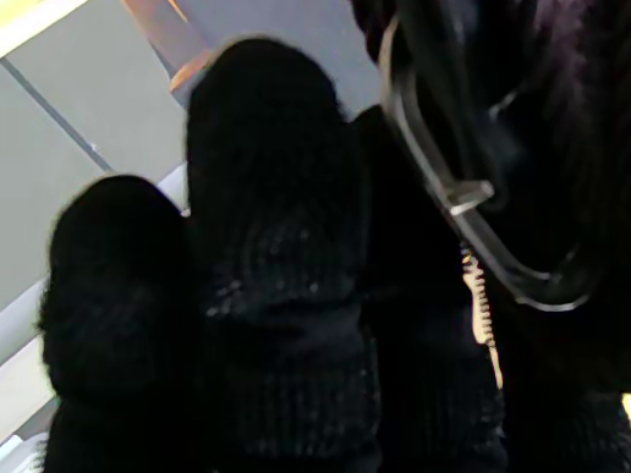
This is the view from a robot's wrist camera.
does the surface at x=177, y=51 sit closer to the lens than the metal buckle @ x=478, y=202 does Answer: No
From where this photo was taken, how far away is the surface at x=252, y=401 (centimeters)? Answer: 8
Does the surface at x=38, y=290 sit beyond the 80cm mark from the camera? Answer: No
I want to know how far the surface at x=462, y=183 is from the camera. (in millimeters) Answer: 91
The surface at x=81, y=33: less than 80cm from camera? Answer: Yes
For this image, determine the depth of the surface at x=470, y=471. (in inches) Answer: 4
